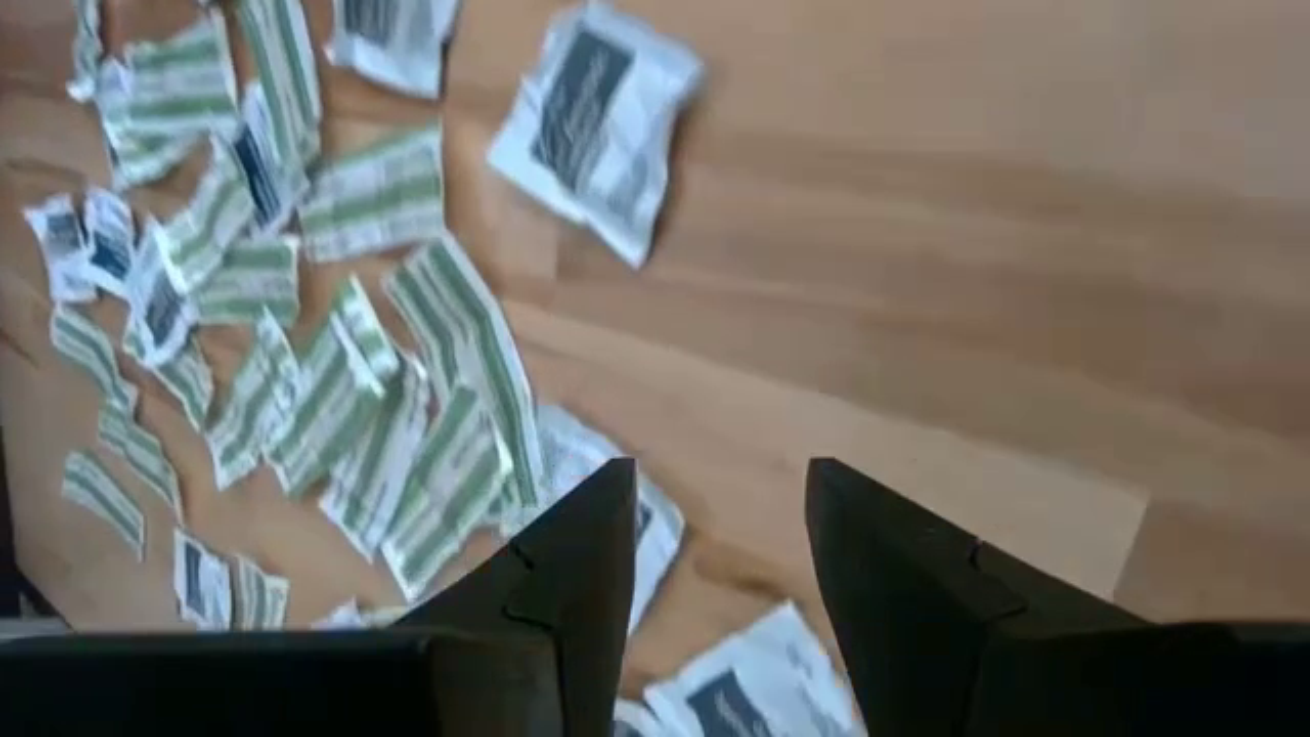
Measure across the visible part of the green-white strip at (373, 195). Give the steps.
Real span ≈ 3.3 cm
Opposite edges: (363, 149), (386, 247)
Span in pixels = sqrt((386 - 363)^2 + (247 - 149)^2) = 101 px
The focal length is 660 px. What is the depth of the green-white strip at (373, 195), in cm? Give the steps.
Distance = focal length * real span / span in pixels = 660 * 3.3 / 101 = 21.6 cm
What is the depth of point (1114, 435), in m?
0.118
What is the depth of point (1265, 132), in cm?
10.2
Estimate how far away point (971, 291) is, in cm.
12.7
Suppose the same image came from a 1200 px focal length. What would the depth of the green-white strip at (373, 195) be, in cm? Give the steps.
Distance = focal length * real span / span in pixels = 1200 * 3.3 / 101 = 39.2 cm
